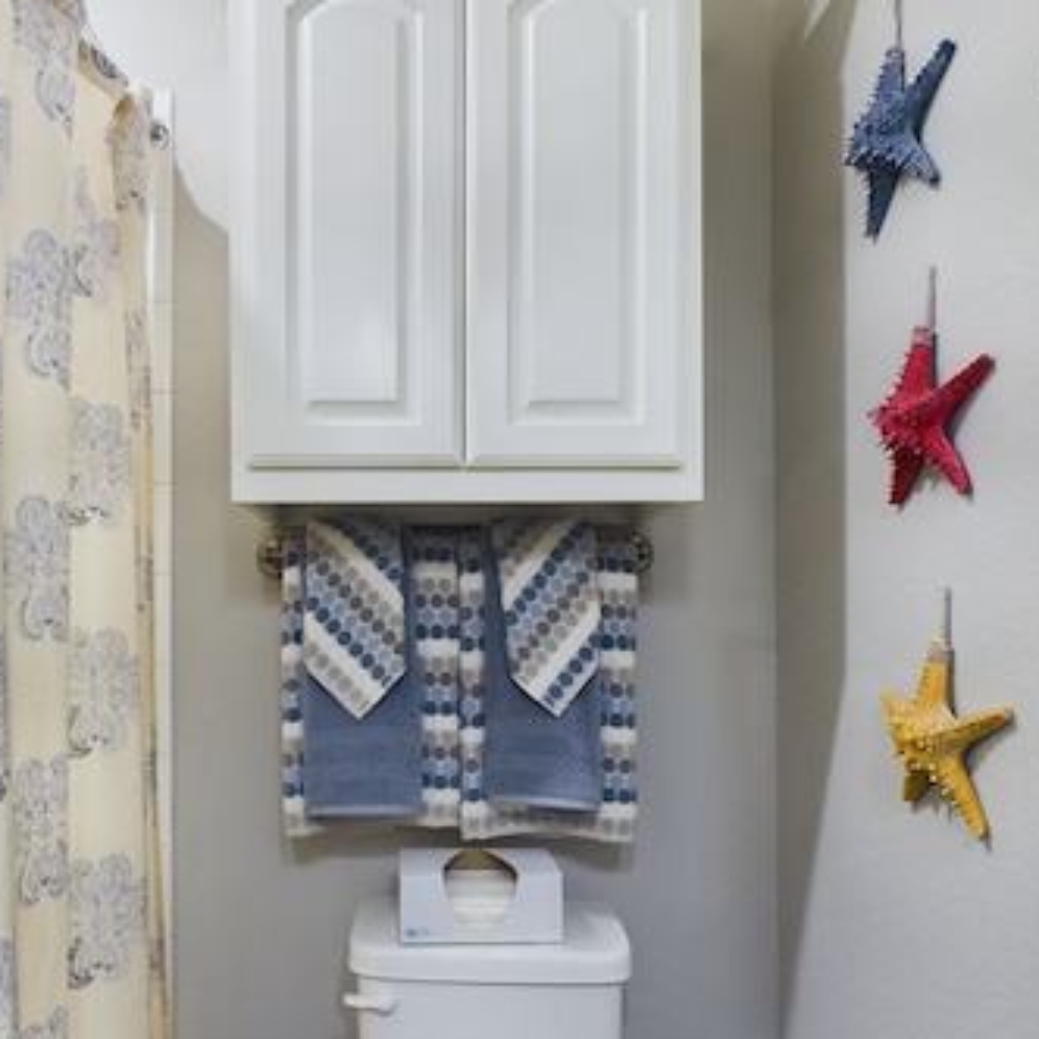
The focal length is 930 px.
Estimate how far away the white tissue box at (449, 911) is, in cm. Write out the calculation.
Edge pixels: (396, 898), (565, 899)
Physical span ≈ 23.7 cm
Span in the image = √((565 − 396)² + (899 − 898)²) = 169 px
Distance = focal length × physical span ÷ span in the image = 930 × 23.7 ÷ 169 = 130.4 cm
